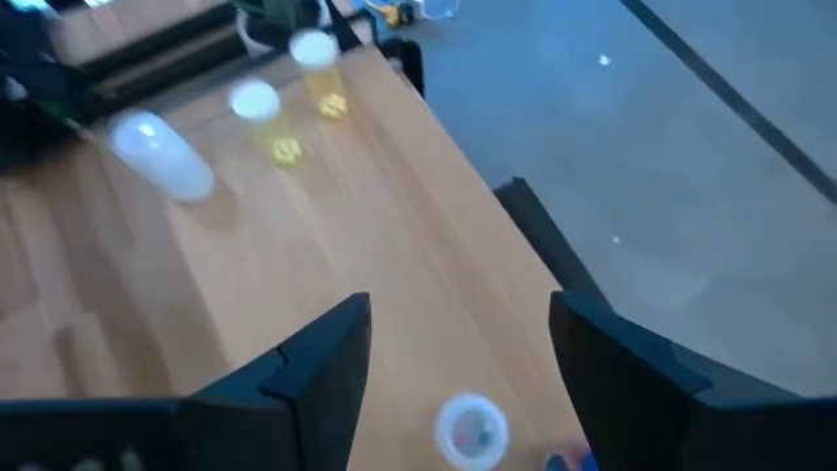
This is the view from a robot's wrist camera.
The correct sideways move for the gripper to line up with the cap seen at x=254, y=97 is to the left.
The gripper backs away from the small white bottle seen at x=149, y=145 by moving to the right.
